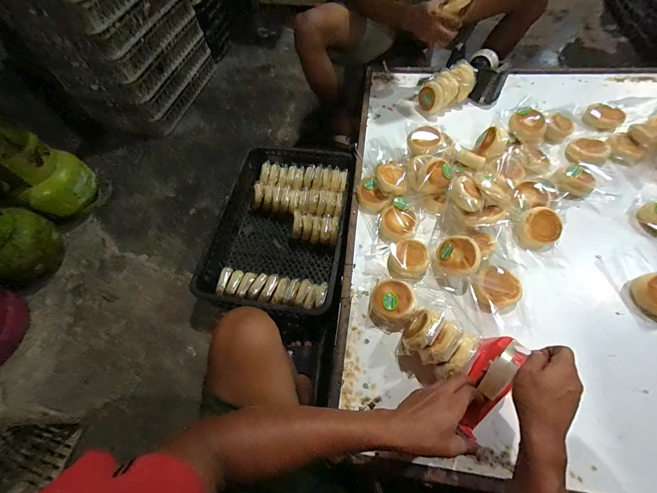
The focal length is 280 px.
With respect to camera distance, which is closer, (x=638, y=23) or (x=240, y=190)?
(x=240, y=190)

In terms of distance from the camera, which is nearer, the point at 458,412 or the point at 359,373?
the point at 458,412

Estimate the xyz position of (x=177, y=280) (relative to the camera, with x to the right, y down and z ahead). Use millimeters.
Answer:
(-524, 118, 966)

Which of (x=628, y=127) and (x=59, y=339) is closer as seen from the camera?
(x=628, y=127)

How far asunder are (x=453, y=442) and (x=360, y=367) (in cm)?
22.3

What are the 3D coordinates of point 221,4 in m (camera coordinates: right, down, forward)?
(-0.590, -1.339, 1.541)

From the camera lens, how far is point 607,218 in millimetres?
696

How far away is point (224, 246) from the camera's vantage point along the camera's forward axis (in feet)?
3.285

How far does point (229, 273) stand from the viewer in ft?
2.868

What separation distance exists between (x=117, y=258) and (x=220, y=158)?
2.193 ft

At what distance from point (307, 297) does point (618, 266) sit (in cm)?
74.9

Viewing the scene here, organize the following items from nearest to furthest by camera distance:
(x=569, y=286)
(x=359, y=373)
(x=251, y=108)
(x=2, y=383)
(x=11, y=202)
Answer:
(x=359, y=373)
(x=569, y=286)
(x=2, y=383)
(x=11, y=202)
(x=251, y=108)

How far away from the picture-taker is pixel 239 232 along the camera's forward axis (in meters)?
1.017

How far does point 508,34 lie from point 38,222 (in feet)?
5.802

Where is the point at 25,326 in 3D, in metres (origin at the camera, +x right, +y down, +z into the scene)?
(-0.996, 0.262, 0.917)

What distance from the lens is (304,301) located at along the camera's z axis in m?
0.822

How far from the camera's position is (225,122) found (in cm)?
137.6

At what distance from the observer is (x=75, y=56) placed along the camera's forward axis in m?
1.164

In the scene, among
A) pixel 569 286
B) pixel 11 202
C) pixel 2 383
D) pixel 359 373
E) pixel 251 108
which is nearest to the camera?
pixel 359 373

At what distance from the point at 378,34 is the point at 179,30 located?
0.929m

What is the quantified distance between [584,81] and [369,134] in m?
0.774

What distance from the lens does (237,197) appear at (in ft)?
3.356

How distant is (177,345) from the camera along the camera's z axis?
0.855m
